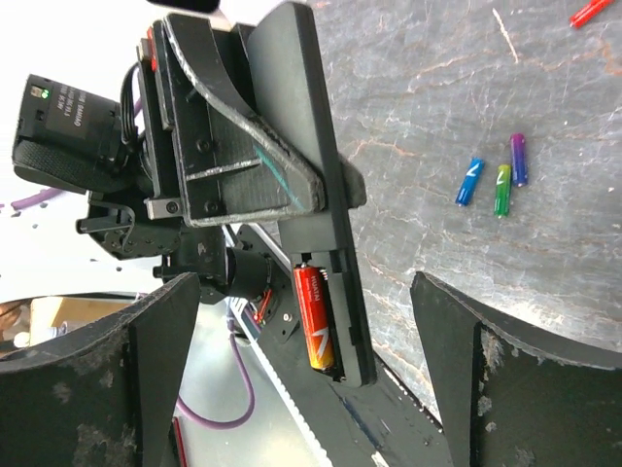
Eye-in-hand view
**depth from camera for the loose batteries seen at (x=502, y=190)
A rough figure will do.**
about 31 centimeters

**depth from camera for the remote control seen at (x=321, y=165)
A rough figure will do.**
about 14 centimeters

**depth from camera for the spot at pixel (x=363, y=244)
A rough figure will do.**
about 41 centimeters

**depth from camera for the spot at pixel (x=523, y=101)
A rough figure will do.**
about 32 centimeters

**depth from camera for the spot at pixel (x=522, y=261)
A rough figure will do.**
about 29 centimeters

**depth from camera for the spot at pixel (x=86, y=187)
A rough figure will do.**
about 24 centimeters

